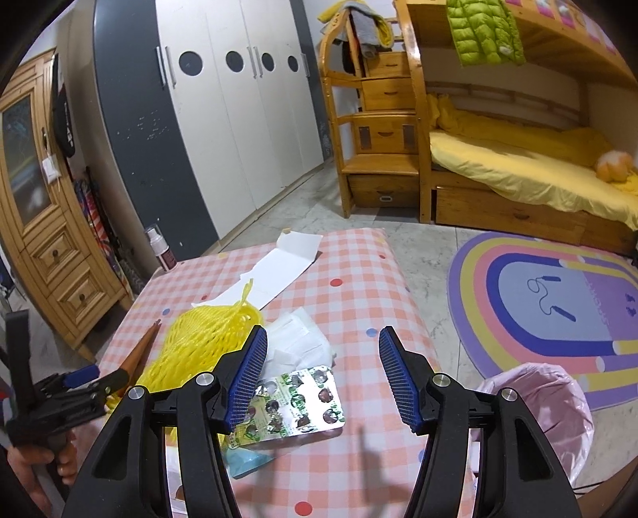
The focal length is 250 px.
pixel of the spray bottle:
(163, 251)
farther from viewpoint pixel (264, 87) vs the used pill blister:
Pixel (264, 87)
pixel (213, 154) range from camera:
114.9 cm
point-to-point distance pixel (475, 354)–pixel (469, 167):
79.3 cm
